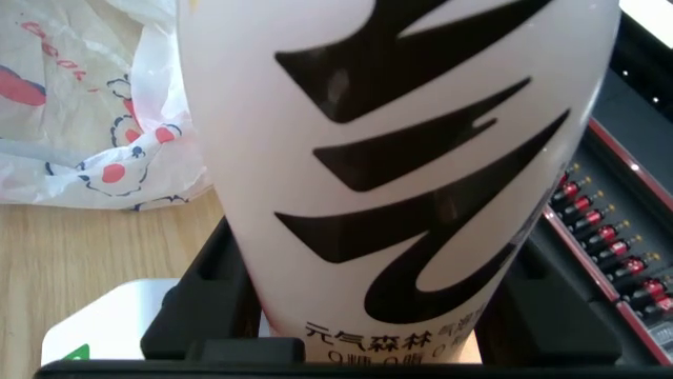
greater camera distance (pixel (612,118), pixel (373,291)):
pixel (612,118)
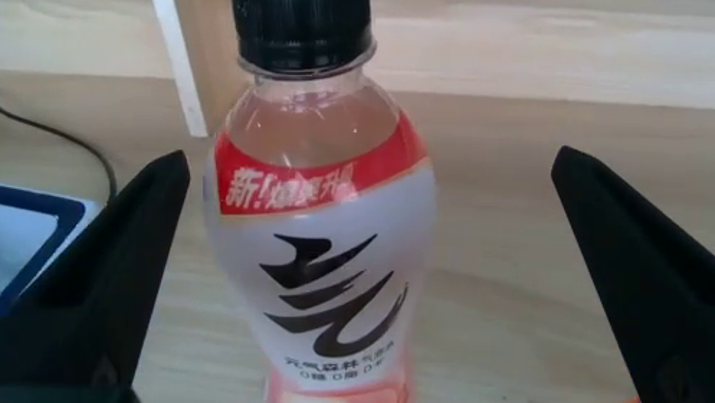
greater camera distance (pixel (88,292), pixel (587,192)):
pixel (587,192)
